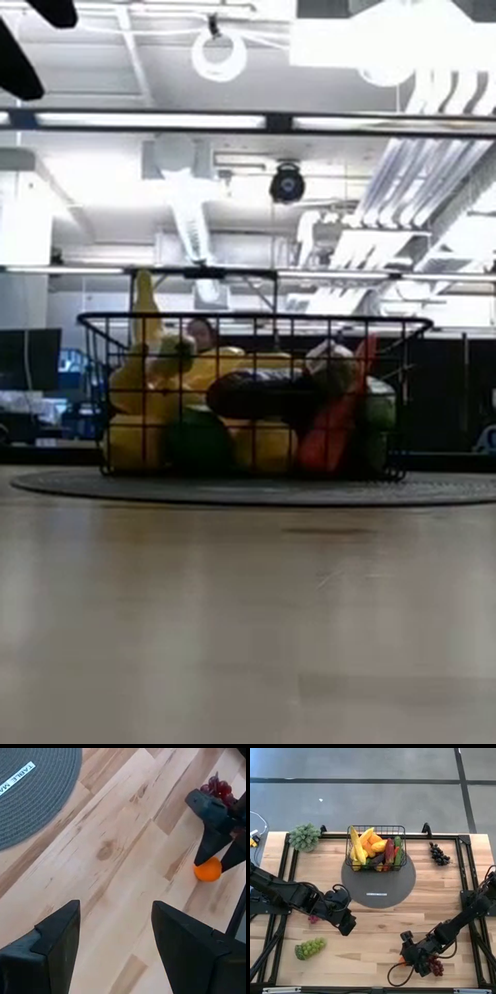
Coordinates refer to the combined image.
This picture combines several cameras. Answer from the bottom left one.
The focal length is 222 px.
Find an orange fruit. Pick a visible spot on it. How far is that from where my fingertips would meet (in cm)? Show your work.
Where the fingertips would meet: pixel (120, 911), depth ≈ 11.0 cm
Orange fruit: pixel (208, 870), depth ≈ 35.0 cm
Forward = object depth - fingertip depth = 35.0 - 11.0 = 24.0 cm
Right of the fingertips ≈ 16.1 cm
Down from the fingertips ≈ -2.4 cm
Distance = √(forward² + right² + down²) = √(24.0² + 16.1² + (-2.4)²) = 29.0 cm
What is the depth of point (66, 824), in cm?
30.7
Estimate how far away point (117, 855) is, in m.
0.327
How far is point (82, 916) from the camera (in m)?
0.292
